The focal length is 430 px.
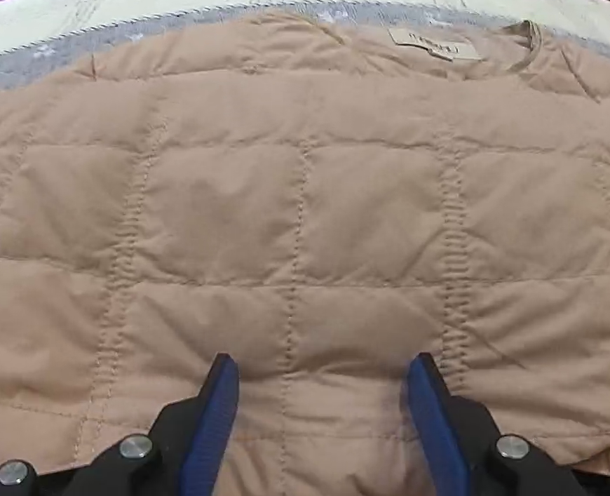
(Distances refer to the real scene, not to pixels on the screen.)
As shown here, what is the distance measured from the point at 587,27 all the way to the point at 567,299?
0.381 metres

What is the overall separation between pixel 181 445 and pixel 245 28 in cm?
21.6

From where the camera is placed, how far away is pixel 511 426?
111mm

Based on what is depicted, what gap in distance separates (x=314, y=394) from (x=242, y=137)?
0.316ft

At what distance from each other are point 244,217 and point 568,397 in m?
0.121

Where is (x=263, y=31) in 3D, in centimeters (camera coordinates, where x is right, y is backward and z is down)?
(-2.4, -21.8, -12.0)

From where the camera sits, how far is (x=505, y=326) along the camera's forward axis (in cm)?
12.3

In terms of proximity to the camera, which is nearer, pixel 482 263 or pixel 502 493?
pixel 502 493

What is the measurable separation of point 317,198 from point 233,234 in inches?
1.18

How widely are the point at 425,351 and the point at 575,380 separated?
0.174ft

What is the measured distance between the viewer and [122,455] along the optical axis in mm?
71

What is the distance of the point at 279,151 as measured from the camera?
153 mm

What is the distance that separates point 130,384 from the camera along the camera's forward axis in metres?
0.121

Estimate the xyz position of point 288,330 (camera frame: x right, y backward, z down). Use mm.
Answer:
(-5, -125, 24)

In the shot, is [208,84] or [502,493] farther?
[208,84]

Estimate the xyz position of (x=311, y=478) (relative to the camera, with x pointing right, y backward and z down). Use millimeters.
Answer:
(1, -104, 62)

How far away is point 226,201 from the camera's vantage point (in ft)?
0.465

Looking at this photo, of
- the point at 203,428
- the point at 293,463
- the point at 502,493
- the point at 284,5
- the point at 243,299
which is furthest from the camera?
the point at 284,5

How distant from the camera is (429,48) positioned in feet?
0.790

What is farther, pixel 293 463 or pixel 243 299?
pixel 243 299

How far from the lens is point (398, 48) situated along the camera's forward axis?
235mm

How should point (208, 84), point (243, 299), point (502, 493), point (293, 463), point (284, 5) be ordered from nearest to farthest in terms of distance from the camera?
point (502, 493)
point (293, 463)
point (243, 299)
point (208, 84)
point (284, 5)

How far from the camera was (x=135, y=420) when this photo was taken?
114mm
